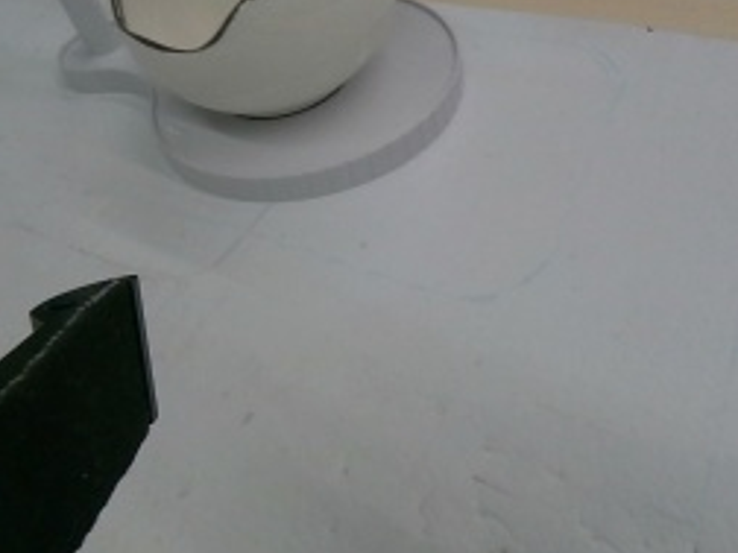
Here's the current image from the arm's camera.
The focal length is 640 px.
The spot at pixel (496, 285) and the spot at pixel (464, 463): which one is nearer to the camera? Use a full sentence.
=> Weighing the spot at pixel (496, 285) against the spot at pixel (464, 463) for camera distance, the nearer is the spot at pixel (464, 463).
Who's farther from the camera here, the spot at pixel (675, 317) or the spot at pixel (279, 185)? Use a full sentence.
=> Between the spot at pixel (675, 317) and the spot at pixel (279, 185), the one lying at greater depth is the spot at pixel (279, 185).
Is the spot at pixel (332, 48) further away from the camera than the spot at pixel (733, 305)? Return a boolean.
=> true
